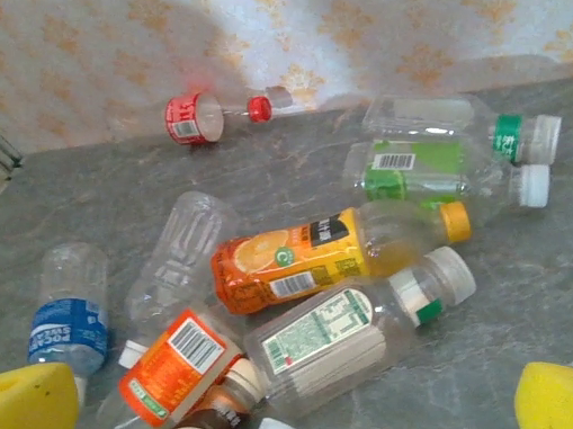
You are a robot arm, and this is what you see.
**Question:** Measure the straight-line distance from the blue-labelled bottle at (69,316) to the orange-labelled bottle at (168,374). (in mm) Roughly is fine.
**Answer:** Roughly 129 mm.

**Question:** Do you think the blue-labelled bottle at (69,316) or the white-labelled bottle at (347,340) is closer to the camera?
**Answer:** I'd say the white-labelled bottle.

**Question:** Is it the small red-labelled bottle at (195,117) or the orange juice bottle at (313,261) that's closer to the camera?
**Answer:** Pretty sure it's the orange juice bottle.

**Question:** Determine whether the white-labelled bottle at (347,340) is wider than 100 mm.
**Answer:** no

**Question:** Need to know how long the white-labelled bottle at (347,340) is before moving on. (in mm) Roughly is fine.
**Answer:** I make the white-labelled bottle at (347,340) about 159 mm.

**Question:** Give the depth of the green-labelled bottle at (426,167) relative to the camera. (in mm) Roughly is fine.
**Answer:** I'd say 350 mm.

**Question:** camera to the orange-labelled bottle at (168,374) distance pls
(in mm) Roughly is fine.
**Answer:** Looks like 313 mm.

